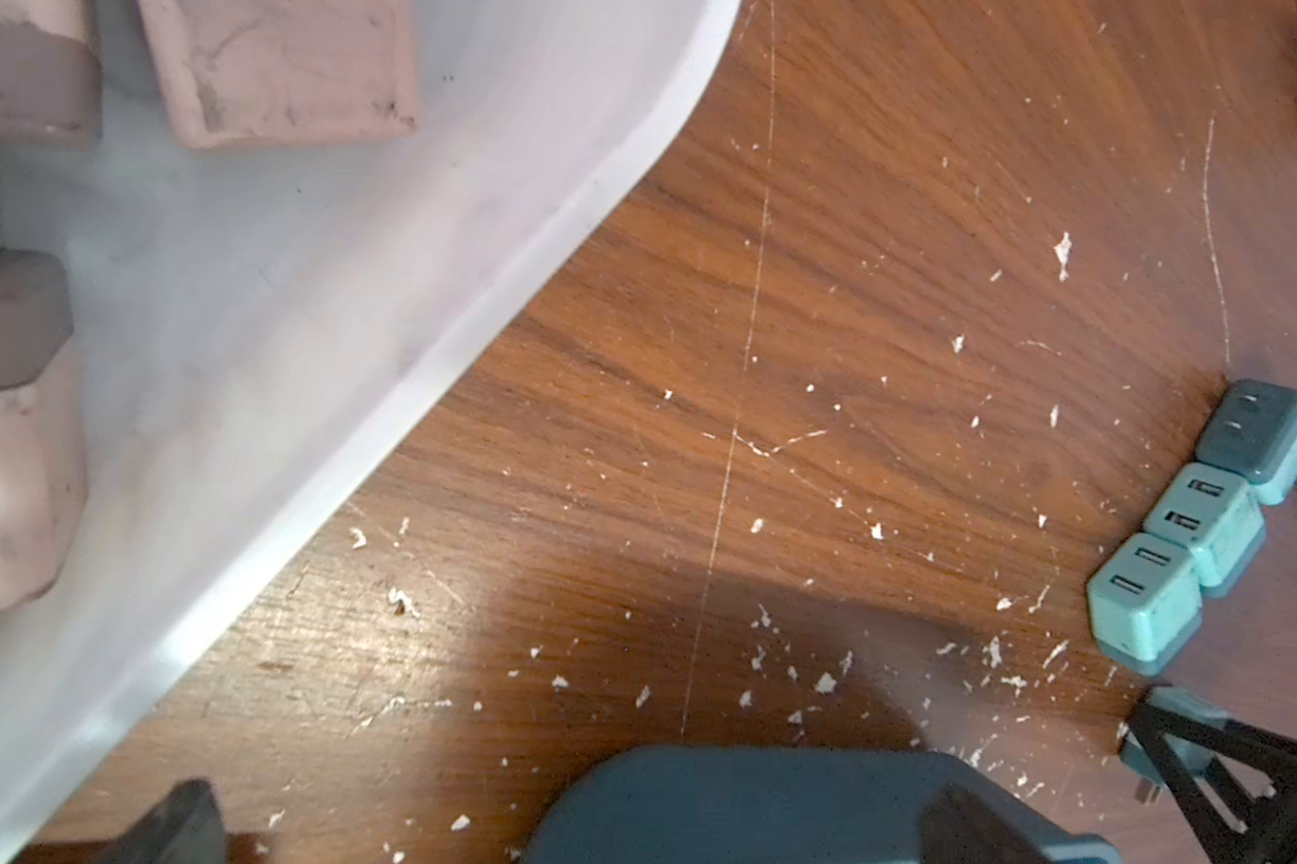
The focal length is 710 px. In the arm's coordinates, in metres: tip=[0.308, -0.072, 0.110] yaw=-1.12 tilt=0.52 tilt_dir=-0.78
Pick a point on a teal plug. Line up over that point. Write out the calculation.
Teal plug: pixel (1208, 515)
Going straight down, the gripper lands at: (387, 500)
Offset right in the image ≈ 0.350 m
Offset up in the image ≈ -0.074 m
Image right, in the arm's axes = (cos(yaw), sin(yaw)) = (cos(-1.12), sin(-1.12)) = (0.436, -0.900)
Image up, in the arm's axes = (-sin(yaw), cos(yaw)) = (0.900, 0.436)
Move = offset right × image right + offset up × image up = 0.350 × (0.436, -0.900) + (-0.074) × (0.900, 0.436) = (0.086, -0.347) m
Target = tip + move = (0.308, -0.072) + (0.086, -0.347) = (0.394, -0.419) m
Length of the move = √(0.086² + (-0.347)²) = 0.357 m
Lined up before moving (within 0.02 m)? 0.357 ≥ 0.02, so no
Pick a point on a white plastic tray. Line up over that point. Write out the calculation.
White plastic tray: pixel (298, 290)
Going straight down, the gripper lands at: (387, 500)
Offset right in the image ≈ -0.016 m
Offset up in the image ≈ 0.050 m
Image right, in the arm's axes = (cos(yaw), sin(yaw)) = (cos(-1.12), sin(-1.12)) = (0.436, -0.900)
Image up, in the arm's axes = (-sin(yaw), cos(yaw)) = (0.900, 0.436)
Move = offset right × image right + offset up × image up = -0.016 × (0.436, -0.900) + 0.050 × (0.900, 0.436) = (0.038, 0.036) m
Target = tip + move = (0.308, -0.072) + (0.038, 0.036) = (0.346, -0.036) m
Length of the move = √(0.038² + 0.036²) = 0.052 m
Lined up before moving (within 0.02 m)? 0.052 ≥ 0.02, so no
